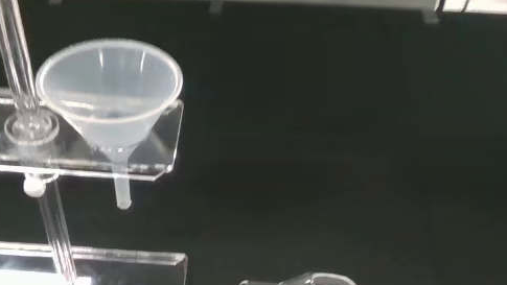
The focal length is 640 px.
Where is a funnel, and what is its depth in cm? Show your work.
Location: (109, 94)
Opposite edges: (83, 136), (179, 68)
Span in the image = √((179 − 83)² + (136 − 68)²) = 118 px
Real span ≈ 7.4 cm
Depth = focal length × real span ÷ span in the image = 640 × 7.4 ÷ 118 = 40.1 cm
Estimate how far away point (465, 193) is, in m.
0.665
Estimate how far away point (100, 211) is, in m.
0.629
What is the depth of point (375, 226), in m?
0.628
